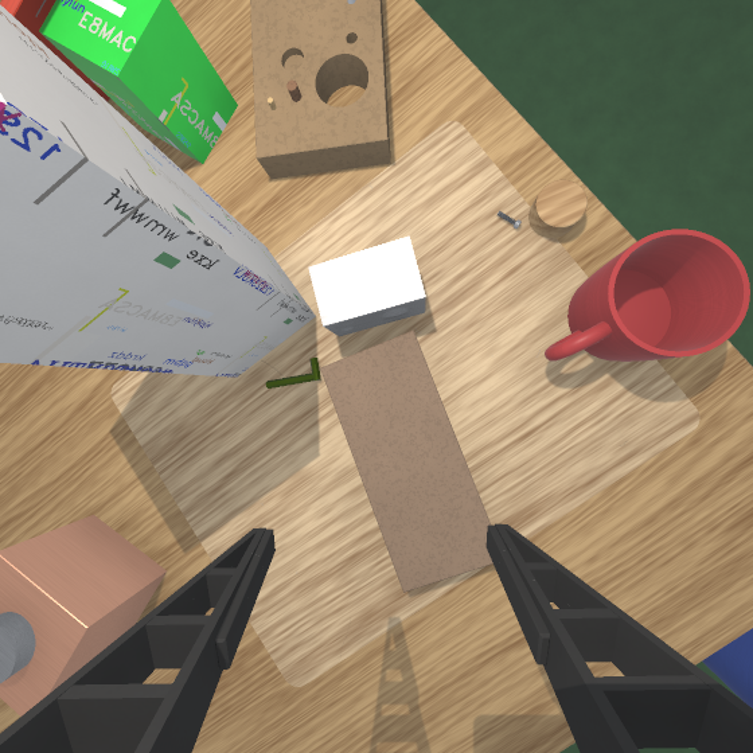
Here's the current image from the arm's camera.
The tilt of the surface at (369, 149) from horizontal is 90°.
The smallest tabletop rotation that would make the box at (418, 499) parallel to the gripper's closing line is 70°.
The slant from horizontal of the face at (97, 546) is 90°.
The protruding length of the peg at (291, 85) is 1.0 cm.
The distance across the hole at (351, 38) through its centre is 0.9 cm.
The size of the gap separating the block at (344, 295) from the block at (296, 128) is 8.5 cm.
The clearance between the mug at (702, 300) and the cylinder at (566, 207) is 3.7 cm.
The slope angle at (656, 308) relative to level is 0°.
